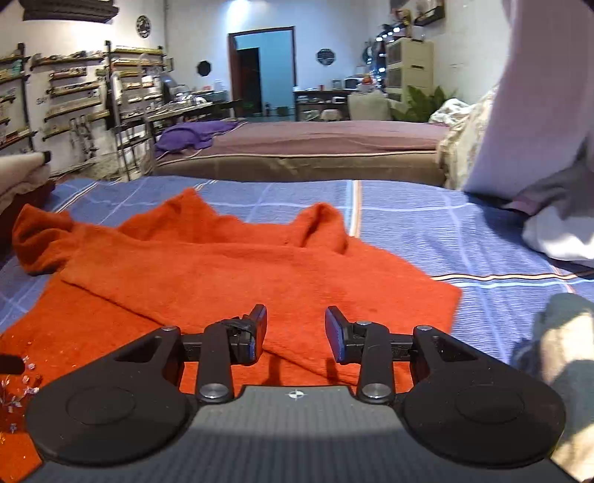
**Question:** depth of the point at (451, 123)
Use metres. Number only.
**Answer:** 1.20

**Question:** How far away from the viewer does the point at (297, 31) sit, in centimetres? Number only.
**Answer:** 372

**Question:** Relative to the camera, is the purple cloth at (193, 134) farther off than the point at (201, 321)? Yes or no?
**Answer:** Yes.

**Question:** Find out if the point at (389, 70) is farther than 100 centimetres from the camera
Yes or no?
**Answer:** Yes.

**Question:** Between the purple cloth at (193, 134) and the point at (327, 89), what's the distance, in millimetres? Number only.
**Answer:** 4099

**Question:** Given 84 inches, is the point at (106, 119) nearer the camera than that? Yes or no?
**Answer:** No.

